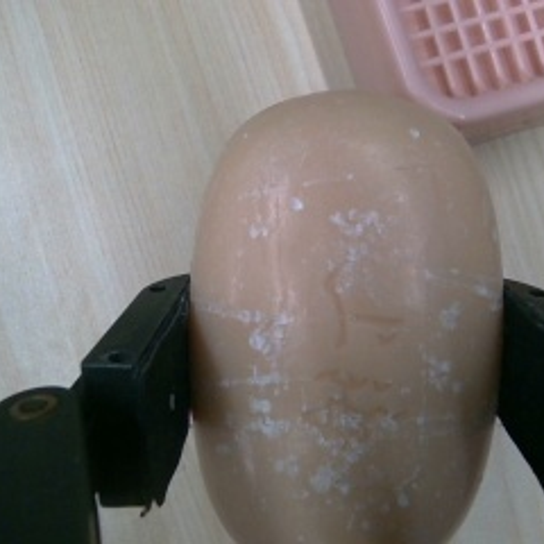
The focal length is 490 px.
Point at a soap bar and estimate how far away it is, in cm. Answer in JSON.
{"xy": [347, 293], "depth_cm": 7.3}
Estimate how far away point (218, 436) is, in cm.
8.1
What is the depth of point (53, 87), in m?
0.167
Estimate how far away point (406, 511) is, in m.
0.074
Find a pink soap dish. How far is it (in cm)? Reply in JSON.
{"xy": [502, 62], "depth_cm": 15.9}
